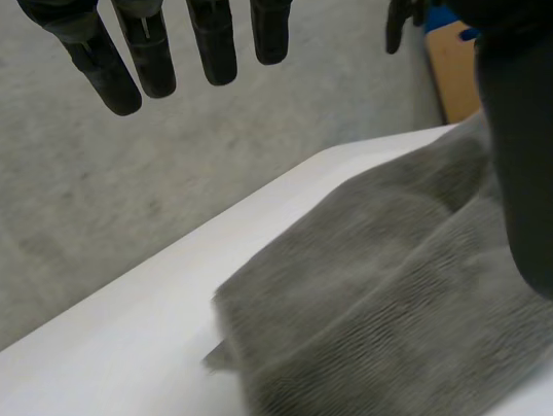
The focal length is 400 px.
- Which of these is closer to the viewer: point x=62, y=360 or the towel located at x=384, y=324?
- the towel located at x=384, y=324
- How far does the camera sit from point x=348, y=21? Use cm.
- 103.7 cm
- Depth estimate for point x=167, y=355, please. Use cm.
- 36.7 cm
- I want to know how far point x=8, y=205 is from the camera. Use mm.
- 571 mm
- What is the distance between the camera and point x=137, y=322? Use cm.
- 46.0 cm
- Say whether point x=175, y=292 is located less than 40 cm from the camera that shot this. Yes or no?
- no
